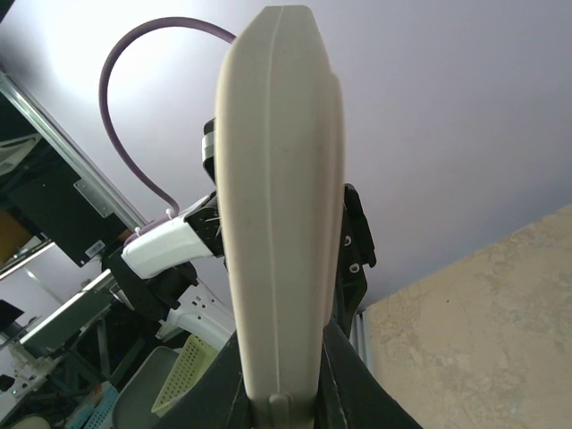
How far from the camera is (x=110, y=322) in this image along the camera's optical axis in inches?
133.86

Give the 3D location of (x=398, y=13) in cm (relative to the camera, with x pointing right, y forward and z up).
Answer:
(19.2, 59.3, 34.0)

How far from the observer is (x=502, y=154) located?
665 millimetres

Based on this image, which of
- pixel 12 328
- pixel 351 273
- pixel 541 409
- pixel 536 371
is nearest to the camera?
pixel 351 273

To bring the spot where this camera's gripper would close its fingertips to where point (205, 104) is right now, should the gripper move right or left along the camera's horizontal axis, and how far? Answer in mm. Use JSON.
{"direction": "left", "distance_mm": 163}

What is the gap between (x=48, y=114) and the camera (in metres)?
0.760

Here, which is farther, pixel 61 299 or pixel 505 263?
pixel 61 299

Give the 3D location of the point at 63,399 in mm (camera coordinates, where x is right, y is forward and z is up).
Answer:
(-1793, 2779, -1504)

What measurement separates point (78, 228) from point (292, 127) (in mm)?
963

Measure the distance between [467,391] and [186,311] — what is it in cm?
41.3

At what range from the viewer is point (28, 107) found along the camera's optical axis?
0.743 metres

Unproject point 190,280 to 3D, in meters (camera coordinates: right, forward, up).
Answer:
(-0.146, 0.534, -0.103)

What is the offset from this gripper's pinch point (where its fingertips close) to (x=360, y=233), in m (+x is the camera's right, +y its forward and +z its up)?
(0.052, 0.151, 0.018)

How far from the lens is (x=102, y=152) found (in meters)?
0.781

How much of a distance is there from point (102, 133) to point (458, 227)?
0.795 metres

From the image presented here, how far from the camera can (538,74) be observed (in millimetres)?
604

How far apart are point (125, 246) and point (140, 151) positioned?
346 millimetres

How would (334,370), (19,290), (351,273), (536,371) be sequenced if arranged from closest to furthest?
1. (334,370)
2. (351,273)
3. (536,371)
4. (19,290)

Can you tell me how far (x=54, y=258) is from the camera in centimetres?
346.5

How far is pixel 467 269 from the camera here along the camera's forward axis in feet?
2.210

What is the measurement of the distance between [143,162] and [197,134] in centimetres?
14.8

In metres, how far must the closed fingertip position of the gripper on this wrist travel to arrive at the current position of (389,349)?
0.613

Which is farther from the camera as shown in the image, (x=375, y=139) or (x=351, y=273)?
(x=375, y=139)

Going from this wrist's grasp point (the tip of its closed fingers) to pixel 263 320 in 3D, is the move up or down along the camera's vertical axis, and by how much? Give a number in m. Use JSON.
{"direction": "up", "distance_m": 0.017}

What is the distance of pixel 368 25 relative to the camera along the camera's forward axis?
0.606 m

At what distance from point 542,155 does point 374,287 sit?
0.437 m

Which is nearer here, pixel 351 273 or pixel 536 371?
pixel 351 273
